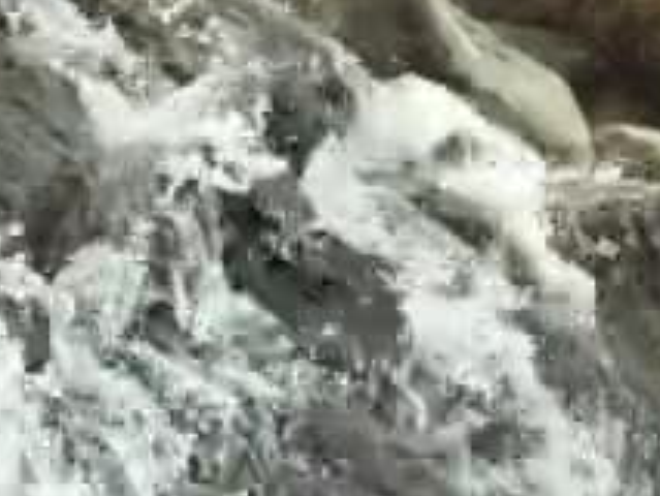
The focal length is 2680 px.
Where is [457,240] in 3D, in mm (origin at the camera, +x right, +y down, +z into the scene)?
(332, -20, 7015)

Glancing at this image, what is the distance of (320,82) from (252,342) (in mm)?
1221

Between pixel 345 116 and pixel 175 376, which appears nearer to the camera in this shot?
pixel 175 376

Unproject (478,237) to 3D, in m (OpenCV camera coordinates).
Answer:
(0.39, -0.03, 7.09)

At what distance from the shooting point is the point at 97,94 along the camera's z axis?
6.28 meters

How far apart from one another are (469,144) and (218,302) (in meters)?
2.04

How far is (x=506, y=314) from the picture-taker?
638 centimetres

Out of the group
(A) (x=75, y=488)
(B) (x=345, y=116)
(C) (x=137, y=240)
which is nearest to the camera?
(A) (x=75, y=488)

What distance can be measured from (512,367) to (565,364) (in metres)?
0.15

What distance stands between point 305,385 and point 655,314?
1.69 metres

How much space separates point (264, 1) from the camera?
7.68 m

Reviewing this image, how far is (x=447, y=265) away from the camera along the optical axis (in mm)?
6684

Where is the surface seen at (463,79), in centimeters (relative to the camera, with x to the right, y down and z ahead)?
(44, -55, 879)

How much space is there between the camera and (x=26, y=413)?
491cm

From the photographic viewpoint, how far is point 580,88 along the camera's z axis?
35.0 ft

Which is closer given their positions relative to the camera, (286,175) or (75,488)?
(75,488)

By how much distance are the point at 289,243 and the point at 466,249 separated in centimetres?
97

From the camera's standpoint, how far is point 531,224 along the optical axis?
7119 millimetres

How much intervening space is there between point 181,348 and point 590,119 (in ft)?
16.7

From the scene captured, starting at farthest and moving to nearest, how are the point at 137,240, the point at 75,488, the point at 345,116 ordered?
the point at 345,116 → the point at 137,240 → the point at 75,488

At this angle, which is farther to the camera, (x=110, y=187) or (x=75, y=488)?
(x=110, y=187)

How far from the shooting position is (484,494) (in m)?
5.72

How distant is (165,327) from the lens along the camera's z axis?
5592mm
